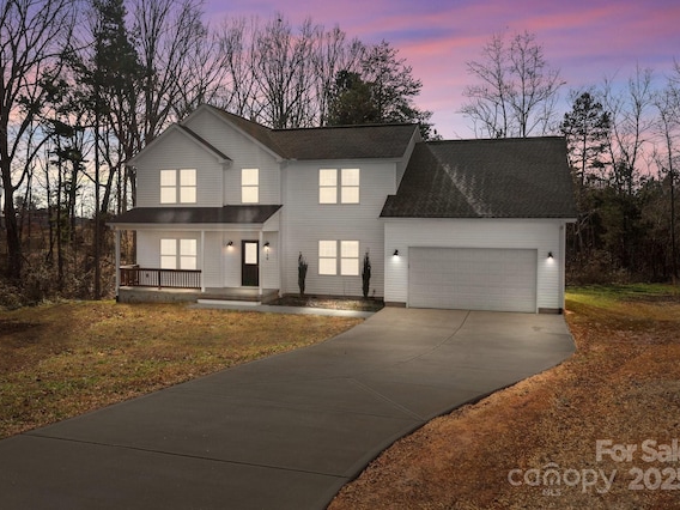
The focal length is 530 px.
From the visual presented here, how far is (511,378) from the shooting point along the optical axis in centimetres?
995

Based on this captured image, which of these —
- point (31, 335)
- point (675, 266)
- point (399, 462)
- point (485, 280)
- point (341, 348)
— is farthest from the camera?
point (675, 266)

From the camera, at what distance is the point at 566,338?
46.2 feet

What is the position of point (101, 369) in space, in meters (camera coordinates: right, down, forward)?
(-4.97, 2.38, 11.01)

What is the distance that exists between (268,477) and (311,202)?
16751 mm

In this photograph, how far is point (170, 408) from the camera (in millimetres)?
7913

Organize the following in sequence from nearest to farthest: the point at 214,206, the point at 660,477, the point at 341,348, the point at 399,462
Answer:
1. the point at 660,477
2. the point at 399,462
3. the point at 341,348
4. the point at 214,206

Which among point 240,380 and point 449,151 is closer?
point 240,380

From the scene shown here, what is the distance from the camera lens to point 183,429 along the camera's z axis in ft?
23.0

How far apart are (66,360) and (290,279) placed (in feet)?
35.8

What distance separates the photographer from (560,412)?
310 inches

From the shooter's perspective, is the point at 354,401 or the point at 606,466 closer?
the point at 606,466

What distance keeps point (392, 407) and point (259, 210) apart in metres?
14.4

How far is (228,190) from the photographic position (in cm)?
2217

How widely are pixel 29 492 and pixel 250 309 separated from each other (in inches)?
565

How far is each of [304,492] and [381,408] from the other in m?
2.96

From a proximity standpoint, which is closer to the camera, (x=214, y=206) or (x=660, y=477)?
(x=660, y=477)

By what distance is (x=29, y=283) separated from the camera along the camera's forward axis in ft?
77.2

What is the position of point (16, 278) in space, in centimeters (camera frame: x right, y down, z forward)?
(-1506, 108, 2457)

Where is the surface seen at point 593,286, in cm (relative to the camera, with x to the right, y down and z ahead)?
(1322, 165, 2779)

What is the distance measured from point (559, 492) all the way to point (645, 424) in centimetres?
241

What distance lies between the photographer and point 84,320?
17.8 meters

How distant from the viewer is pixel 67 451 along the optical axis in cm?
620
